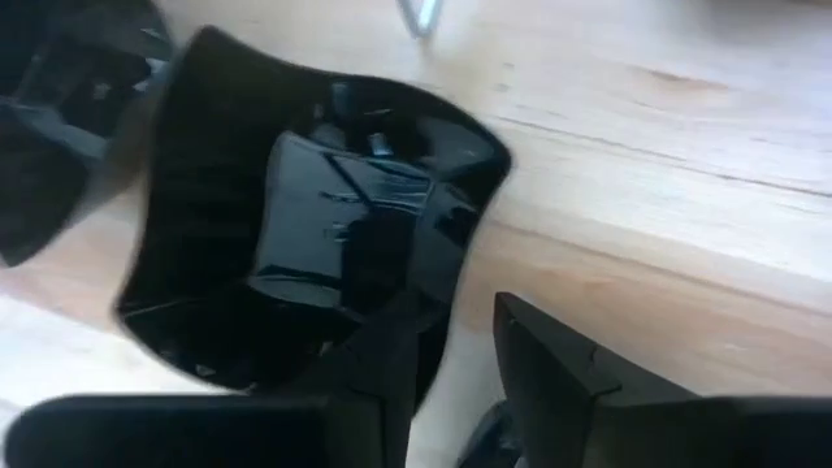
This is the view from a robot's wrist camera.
Project the fingertip-to-square black mini plate at x=306, y=228 vector onto the approach axis: how long is it in centimetres?
=> 2.3 cm.
Sideways move to line up with the square black mini plate at x=306, y=228, please. I need it in centimetres.
=> Left 4.3 cm.
